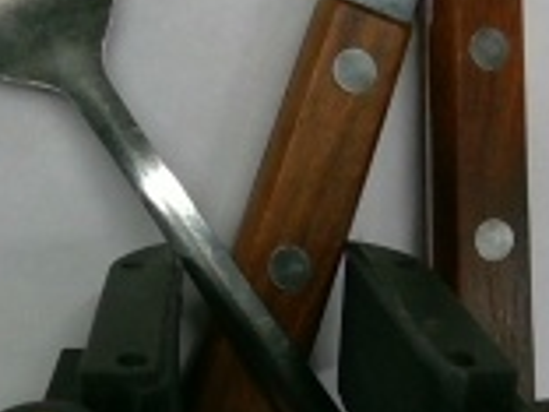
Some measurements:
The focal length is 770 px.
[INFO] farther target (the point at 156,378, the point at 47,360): the point at 47,360
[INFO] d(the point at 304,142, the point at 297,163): 3 mm
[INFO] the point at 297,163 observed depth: 104 mm
